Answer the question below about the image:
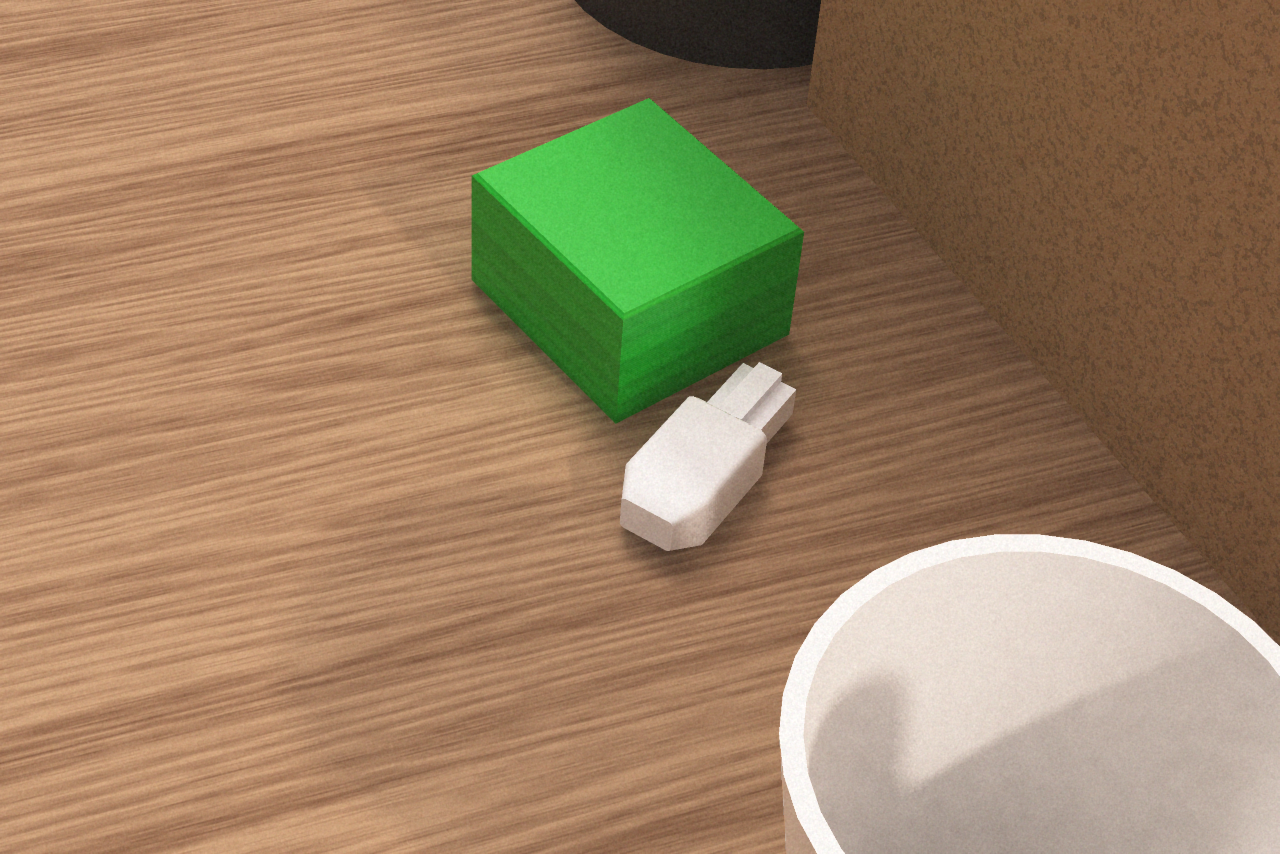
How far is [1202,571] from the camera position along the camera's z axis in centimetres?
40.5

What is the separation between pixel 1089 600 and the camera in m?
0.31

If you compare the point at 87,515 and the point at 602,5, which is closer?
the point at 87,515

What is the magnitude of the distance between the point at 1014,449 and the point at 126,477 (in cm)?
16.3

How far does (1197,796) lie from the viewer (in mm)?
310

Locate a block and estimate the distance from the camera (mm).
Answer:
(633,257), 411 mm

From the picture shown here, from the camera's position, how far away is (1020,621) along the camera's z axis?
31.0 cm

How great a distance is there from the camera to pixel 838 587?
39.7cm

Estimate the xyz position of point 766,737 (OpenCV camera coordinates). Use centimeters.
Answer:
(2.1, 5.2, 37.4)

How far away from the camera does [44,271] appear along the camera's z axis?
44.0 centimetres

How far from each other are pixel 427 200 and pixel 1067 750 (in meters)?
0.20

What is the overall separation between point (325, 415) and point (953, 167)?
0.432 feet

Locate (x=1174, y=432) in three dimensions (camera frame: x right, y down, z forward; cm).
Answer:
(9.5, 0.1, 40.3)

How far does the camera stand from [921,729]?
1.050ft

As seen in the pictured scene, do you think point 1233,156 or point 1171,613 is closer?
point 1171,613

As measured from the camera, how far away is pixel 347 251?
1.474 feet

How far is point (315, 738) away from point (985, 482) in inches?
5.22

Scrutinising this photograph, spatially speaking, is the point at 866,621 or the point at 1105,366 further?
the point at 1105,366
